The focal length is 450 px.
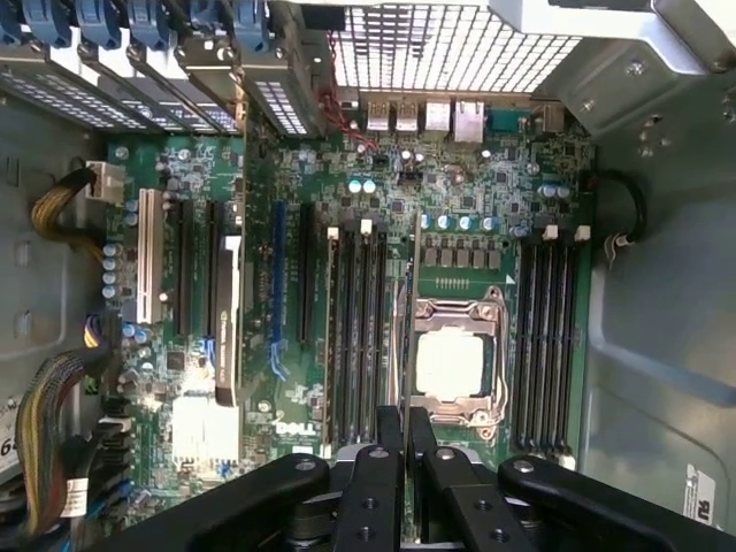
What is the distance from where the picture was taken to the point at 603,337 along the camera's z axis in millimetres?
285

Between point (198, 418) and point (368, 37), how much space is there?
0.810 ft

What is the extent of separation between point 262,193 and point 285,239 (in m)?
0.050

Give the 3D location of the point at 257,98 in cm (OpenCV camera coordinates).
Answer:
(-5.4, -8.9, 22.0)

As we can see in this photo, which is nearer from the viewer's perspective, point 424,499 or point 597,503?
point 597,503

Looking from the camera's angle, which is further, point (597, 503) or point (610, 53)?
point (610, 53)

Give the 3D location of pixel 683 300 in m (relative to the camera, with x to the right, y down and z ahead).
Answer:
(0.149, 0.009, 0.211)

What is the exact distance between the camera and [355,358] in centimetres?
29.8

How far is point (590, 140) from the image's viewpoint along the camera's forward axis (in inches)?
11.56

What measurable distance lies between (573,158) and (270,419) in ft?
0.868

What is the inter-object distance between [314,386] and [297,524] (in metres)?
0.212

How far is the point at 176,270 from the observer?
29.7cm

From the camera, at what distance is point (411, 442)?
0.414ft

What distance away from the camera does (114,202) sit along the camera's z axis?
0.957 ft

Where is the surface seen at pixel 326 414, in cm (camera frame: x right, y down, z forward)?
(-2.5, 8.2, 27.8)

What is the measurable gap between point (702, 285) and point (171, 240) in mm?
296

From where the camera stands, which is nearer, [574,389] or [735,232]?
[735,232]

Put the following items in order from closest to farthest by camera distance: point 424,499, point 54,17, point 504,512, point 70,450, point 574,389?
point 504,512 < point 424,499 < point 54,17 < point 70,450 < point 574,389

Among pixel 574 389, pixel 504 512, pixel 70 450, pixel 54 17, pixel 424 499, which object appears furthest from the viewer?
pixel 574 389

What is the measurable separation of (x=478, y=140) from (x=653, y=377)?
0.159 m

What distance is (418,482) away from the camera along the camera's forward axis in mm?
113

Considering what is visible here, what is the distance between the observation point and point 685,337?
0.208m

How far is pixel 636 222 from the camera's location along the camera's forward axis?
24.6cm
